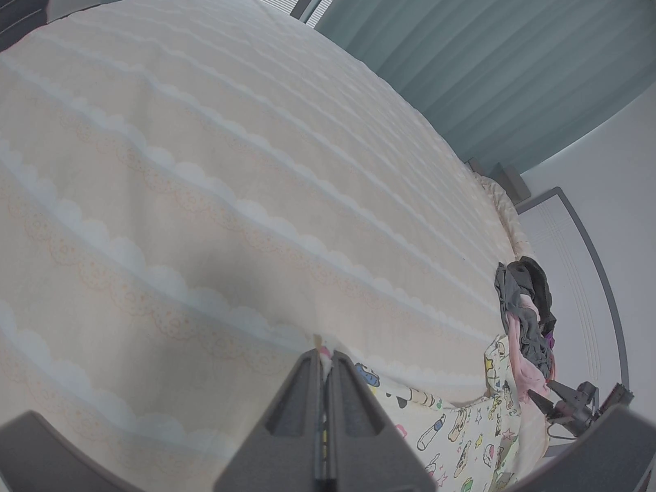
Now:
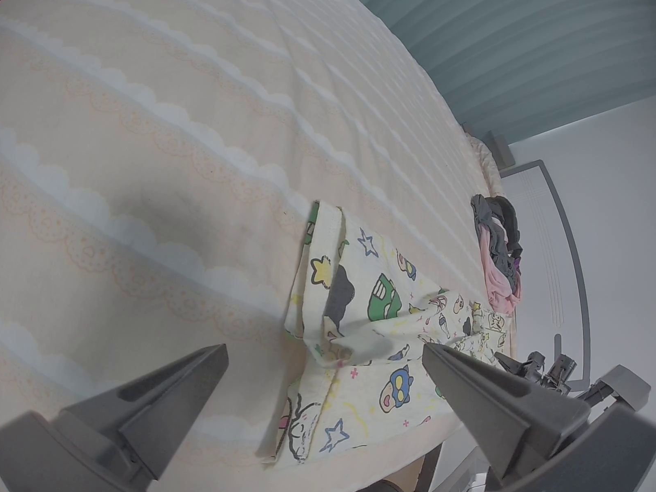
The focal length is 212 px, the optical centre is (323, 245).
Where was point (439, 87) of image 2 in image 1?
[439, 127]
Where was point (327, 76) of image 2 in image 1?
[226, 245]
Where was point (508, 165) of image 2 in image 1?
[523, 197]
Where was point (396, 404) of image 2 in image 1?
out of view
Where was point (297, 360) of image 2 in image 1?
out of view
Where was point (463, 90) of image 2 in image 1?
[465, 125]
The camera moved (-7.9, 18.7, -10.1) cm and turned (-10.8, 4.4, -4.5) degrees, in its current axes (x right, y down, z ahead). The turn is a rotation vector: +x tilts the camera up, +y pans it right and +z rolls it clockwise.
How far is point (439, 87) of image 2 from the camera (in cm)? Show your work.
Match in image 1: (439, 127)
Lens distortion: too large to triangulate
Depth ≈ 113.9 cm
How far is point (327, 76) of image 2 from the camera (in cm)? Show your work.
Match in image 1: (226, 245)
Lens distortion: too large to triangulate
Depth ≈ 22.8 cm
